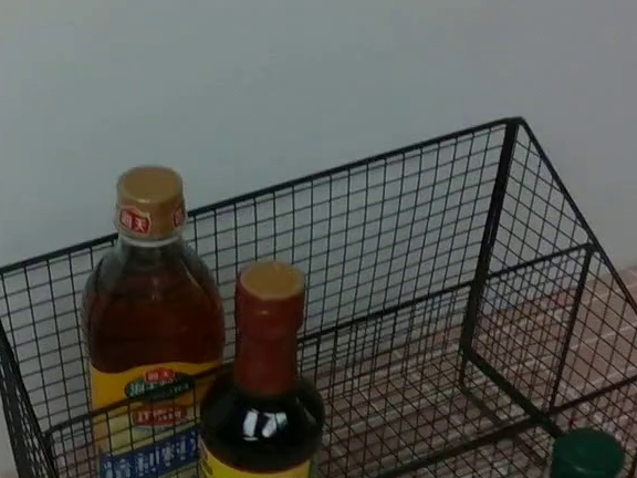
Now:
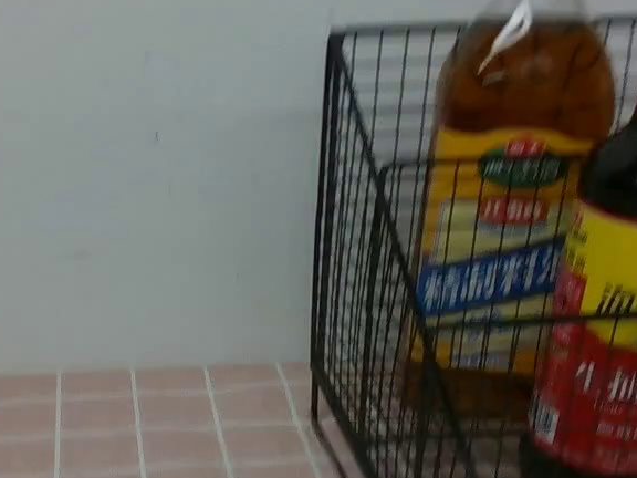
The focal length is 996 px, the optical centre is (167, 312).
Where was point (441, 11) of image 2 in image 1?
[72, 193]
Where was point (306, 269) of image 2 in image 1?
[6, 403]
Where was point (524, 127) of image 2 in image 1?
[155, 364]
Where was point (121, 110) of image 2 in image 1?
out of view
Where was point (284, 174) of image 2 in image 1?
out of view
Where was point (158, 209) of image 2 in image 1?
out of view
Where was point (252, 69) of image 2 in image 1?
out of view
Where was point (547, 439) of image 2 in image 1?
out of view
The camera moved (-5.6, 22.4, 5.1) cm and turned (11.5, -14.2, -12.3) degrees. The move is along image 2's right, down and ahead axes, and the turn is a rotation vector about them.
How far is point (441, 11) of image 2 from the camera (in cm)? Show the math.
Same point in image 1: (72, 193)
Lens distortion: small
With the camera's turn undone = (72, 193) rotated by (-11.5, 14.2, 12.3) degrees = (325, 402)
Shift in y = 402 - 11 = 391 px
Pixels from centre = 402 - 312 = 90 px
Depth = (focal length · move down - pixels from centre · move ahead) / shift = (996 · 22.4 - 90 · 5.1) / 391 = (22310.4 - 459) / 391 = 21851.4 / 391 = 55.9 cm
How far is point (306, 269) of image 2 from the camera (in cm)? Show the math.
Same point in image 1: (6, 403)
Lens distortion: small
With the camera's turn undone = (6, 403) rotated by (-11.5, 14.2, 12.3) degrees = (214, 597)
Shift in y = 597 - 269 = 328 px
Pixels from centre = 597 - 312 = 285 px
Depth = (focal length · move down - pixels from centre · move ahead) / shift = (996 · 22.4 - 285 · 5.1) / 328 = (22310.4 - 1453.5) / 328 = 20856.9 / 328 = 63.6 cm
